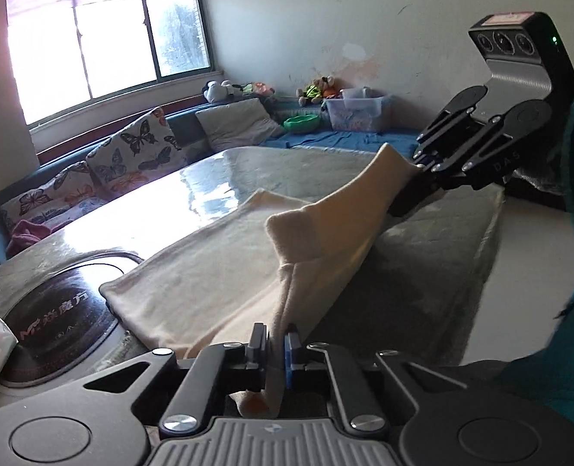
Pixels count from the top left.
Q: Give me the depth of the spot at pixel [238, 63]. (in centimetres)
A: 289.7 cm from the camera.
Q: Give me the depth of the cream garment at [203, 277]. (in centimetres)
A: 33.3 cm from the camera.
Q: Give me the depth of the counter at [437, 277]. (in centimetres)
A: 28.3 cm from the camera.
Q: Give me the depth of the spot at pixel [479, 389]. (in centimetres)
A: 6.3 cm from the camera.
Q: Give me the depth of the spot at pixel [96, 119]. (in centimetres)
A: 226.0 cm from the camera.
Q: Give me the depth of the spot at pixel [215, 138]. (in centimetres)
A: 225.8 cm from the camera.
